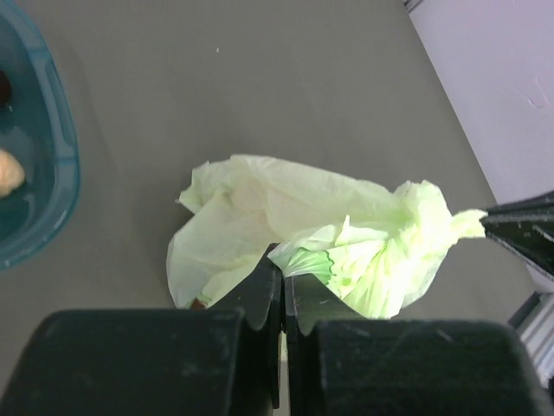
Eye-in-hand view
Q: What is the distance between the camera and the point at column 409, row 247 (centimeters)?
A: 17.9 cm
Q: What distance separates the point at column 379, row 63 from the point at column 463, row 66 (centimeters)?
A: 23.2 cm
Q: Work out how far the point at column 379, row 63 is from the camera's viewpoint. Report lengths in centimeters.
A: 64.4 cm
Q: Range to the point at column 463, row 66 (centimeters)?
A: 73.4 cm
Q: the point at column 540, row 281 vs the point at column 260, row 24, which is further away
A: the point at column 540, row 281
